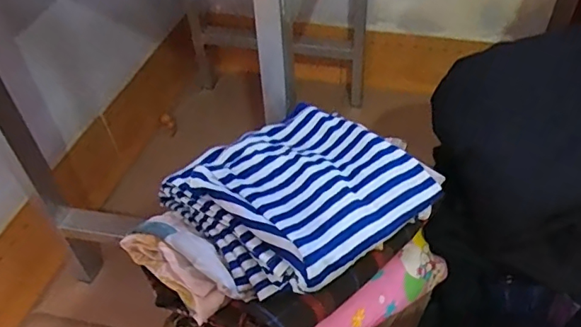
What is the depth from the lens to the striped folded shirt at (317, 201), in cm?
53.7
